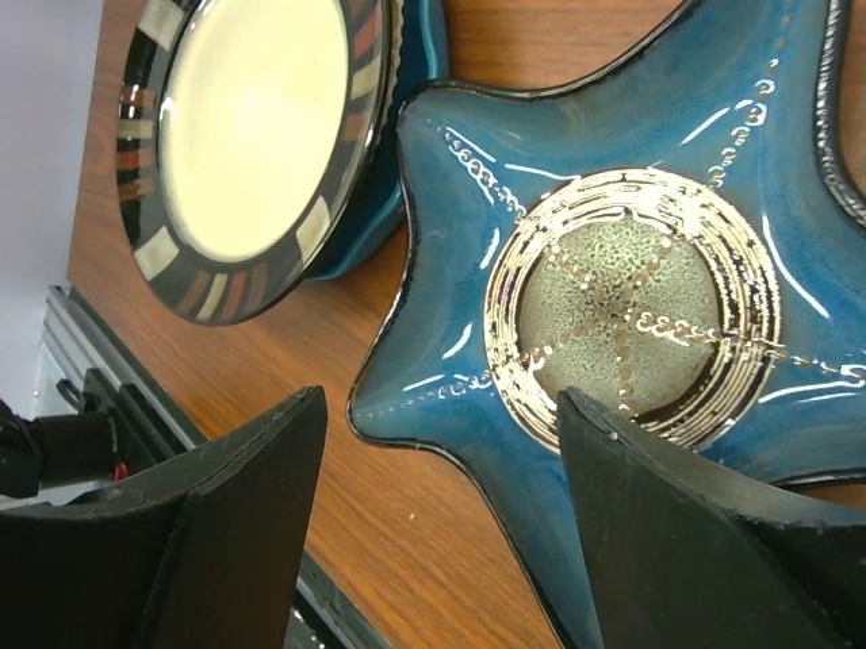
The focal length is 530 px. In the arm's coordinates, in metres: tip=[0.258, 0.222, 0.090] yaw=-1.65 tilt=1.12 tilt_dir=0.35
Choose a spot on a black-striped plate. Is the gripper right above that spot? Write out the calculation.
Black-striped plate: pixel (206, 290)
Going straight down, the gripper lands at: (561, 391)
Offset right in the image ≈ -0.175 m
Offset up in the image ≈ 0.051 m
Image right, in the arm's axes = (cos(yaw), sin(yaw)) = (cos(-1.65), sin(-1.65)) = (-0.079, -0.997)
Image up, in the arm's axes = (-sin(yaw), cos(yaw)) = (0.997, -0.079)
Move = offset right · image right + offset up · image up = -0.175 · (-0.079, -0.997) + 0.051 · (0.997, -0.079) = (0.065, 0.170) m
New position = tip + move = (0.258, 0.222) + (0.065, 0.170) = (0.323, 0.392) m
Distance to move = √(0.065² + 0.170²) = 0.182 m
Lined up (within 0.02 m)? 0.182 ≥ 0.02, so no
